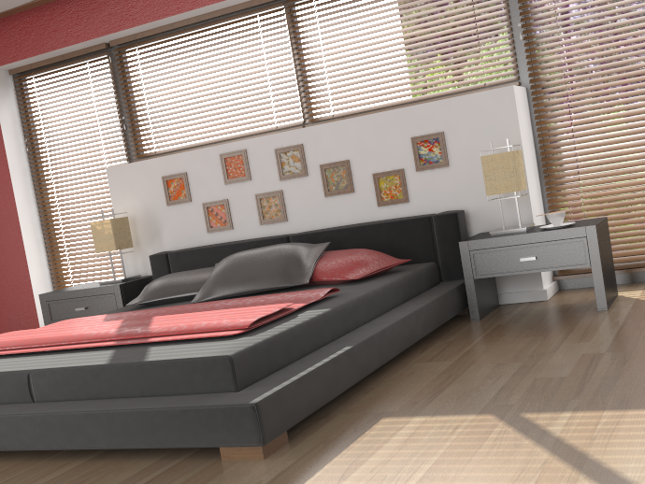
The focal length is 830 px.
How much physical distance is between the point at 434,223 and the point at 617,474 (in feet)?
8.86

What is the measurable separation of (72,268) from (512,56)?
3.69 metres

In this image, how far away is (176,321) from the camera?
11.4 ft

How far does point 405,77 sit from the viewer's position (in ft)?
16.6

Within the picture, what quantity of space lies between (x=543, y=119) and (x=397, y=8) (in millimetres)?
1112

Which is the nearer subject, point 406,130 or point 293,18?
point 406,130

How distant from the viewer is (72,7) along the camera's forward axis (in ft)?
19.4

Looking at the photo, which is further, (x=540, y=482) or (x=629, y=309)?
(x=629, y=309)

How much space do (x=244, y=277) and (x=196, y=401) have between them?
69.4 inches

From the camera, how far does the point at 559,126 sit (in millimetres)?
4674

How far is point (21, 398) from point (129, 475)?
2.50 feet

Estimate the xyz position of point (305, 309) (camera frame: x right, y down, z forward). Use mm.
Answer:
(-73, 290, 3549)

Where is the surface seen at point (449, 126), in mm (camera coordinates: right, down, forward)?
(720, -656, 4685)

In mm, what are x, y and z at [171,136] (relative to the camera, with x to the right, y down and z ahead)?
(-1072, -749, 5963)

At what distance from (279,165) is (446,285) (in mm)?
1395

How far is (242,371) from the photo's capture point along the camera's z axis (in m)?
2.80

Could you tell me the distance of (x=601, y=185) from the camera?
467cm

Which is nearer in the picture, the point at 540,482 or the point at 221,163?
the point at 540,482

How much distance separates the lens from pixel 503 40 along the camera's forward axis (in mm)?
4820

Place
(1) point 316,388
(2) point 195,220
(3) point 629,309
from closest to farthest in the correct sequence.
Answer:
1. (1) point 316,388
2. (3) point 629,309
3. (2) point 195,220

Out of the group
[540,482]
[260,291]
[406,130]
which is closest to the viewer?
[540,482]

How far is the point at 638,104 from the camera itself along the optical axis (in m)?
4.48

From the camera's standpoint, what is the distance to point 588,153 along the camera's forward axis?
462cm
